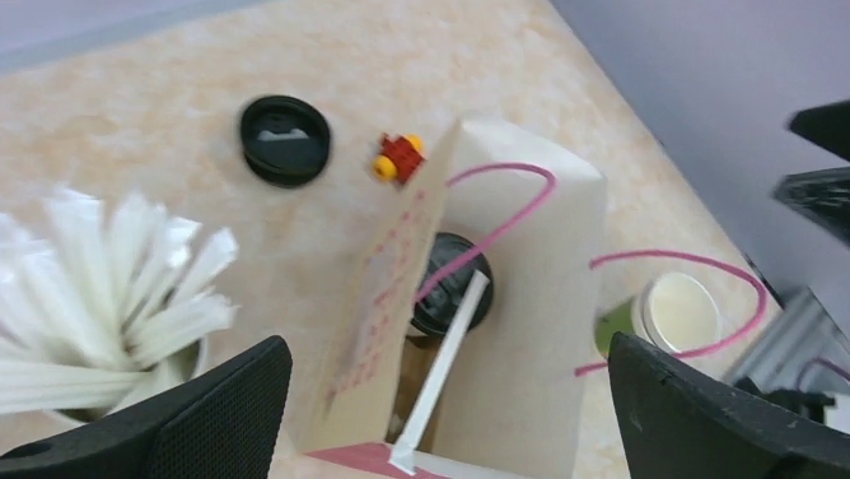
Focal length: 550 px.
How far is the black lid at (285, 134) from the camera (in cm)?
58.7
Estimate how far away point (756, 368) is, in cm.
74.0
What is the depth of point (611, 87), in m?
0.824
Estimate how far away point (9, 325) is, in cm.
30.2
